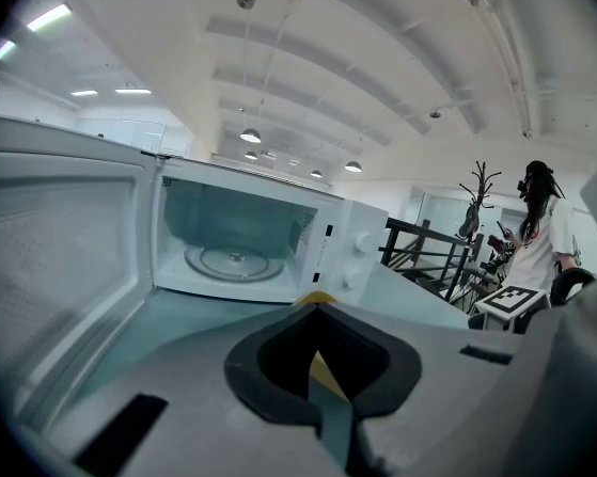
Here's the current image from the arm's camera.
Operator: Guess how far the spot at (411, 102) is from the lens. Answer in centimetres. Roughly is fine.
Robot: approximately 230 centimetres
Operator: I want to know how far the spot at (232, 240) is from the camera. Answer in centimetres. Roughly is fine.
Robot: approximately 50 centimetres
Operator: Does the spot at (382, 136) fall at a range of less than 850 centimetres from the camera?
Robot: yep
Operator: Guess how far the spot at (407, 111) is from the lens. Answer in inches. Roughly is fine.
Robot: approximately 102 inches
